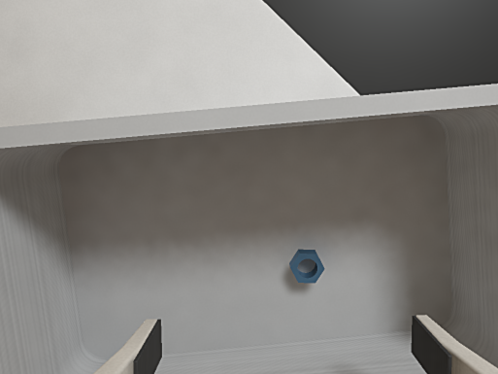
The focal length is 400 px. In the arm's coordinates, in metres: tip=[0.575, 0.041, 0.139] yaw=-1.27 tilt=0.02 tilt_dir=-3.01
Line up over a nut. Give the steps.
Nut: pixel (309, 275)
Spot straight below the gripper: (279, 271)
Error right in the picture: about 0.016 m
Error up in the picture: about -0.001 m
Picture right, in the arm's axes = (cos(yaw), sin(yaw)) = (cos(-1.27), sin(-1.27)) = (0.296, -0.955)
Picture up, in the arm's axes = (-sin(yaw), cos(yaw)) = (0.955, 0.296)
Move = error right * picture right + error up * picture up = 0.016 * (0.296, -0.955) + (-0.001) * (0.955, 0.296) = (0.004, -0.016) m
Goal = tip + move = (0.575, 0.041) + (0.004, -0.016) = (0.579, 0.025) m
Distance to move = sqrt(0.004^2 + (-0.016)^2) = 0.016 m
Lined up before the move (within 0.02 m)? 0.016 < 0.02, so yes
